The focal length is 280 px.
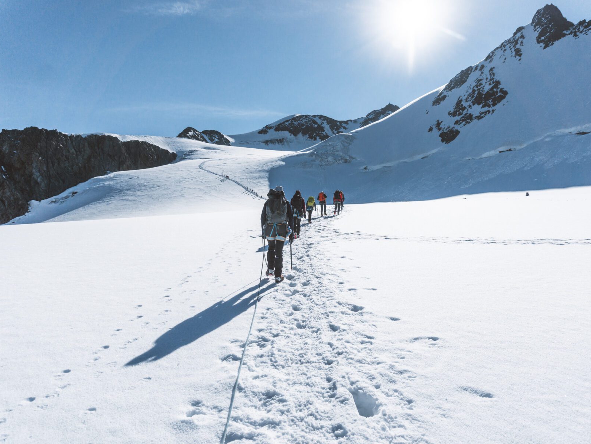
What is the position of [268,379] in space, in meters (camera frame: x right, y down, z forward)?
(-0.30, 1.77, 3.11)

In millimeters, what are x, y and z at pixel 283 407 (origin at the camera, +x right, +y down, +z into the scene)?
(-116, 1795, 2676)

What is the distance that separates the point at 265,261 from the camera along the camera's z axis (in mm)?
8825

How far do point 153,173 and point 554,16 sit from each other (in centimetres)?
10979

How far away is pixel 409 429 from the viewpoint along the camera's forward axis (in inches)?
87.3

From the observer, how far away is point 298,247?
34.8 feet

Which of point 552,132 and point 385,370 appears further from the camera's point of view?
point 552,132

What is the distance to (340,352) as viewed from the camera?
3492 millimetres

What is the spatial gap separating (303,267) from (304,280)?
1.15 metres

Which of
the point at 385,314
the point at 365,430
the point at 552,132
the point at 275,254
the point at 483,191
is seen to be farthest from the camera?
the point at 552,132

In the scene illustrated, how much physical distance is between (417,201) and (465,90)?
2379 inches

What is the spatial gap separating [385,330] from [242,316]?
238cm

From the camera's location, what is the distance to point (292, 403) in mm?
2723

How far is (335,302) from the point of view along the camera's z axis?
501 cm

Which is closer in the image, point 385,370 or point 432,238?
point 385,370

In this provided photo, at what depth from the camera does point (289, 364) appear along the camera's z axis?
133 inches

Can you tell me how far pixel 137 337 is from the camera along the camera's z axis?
4086 mm

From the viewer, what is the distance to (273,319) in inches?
183

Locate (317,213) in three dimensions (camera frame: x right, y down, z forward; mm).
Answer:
(2045, -798, 25074)

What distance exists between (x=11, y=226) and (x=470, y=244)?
73.4 feet

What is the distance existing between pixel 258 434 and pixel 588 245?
399 inches

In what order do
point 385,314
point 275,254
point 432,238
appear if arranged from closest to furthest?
point 385,314
point 275,254
point 432,238

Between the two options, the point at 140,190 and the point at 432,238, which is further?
the point at 140,190
